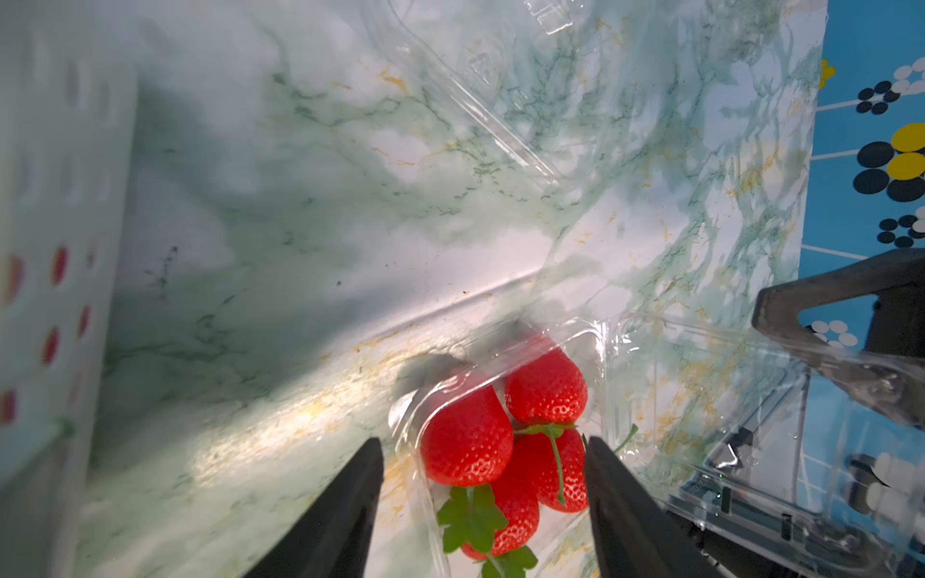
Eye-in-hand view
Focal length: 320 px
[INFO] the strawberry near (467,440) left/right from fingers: Left: 4 millimeters.
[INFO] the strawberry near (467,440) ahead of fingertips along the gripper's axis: 28 millimeters.
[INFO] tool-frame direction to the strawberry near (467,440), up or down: Down.
